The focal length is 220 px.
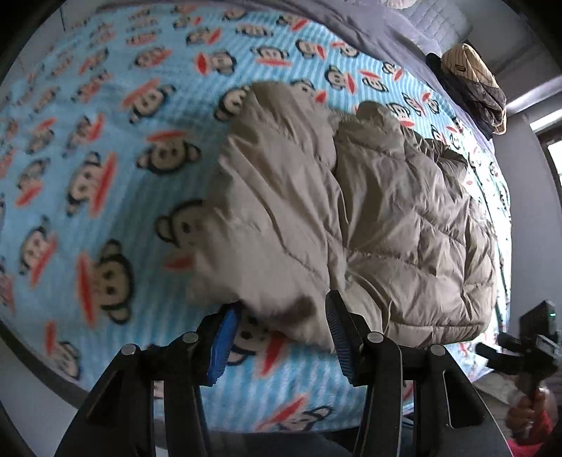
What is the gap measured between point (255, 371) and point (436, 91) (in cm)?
90.2

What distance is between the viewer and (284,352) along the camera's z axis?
0.611 feet

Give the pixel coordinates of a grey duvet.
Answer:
[369,25]

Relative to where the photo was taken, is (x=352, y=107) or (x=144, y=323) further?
(x=352, y=107)

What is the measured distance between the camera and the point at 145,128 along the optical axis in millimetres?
206

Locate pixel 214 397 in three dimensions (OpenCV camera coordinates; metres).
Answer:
(-0.066, 0.149, 0.161)

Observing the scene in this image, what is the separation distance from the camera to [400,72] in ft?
1.322

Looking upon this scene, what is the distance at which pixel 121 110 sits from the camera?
19.6cm

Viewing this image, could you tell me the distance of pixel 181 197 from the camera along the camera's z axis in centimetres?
20.0

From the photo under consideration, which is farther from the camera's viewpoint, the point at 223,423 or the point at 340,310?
the point at 223,423

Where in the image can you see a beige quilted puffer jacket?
(351, 218)

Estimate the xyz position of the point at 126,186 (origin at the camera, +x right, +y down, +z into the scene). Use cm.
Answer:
(-16.5, -5.7, 17.9)

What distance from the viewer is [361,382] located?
64mm

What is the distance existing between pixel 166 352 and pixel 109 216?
0.178m

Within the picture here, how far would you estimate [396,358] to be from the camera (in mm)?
61

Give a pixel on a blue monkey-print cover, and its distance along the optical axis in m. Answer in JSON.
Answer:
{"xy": [105, 168], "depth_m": 0.173}

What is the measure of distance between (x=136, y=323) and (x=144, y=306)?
19mm

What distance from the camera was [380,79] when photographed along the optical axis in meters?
0.378

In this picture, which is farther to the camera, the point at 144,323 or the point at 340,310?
the point at 144,323

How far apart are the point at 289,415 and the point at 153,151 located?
32.7cm
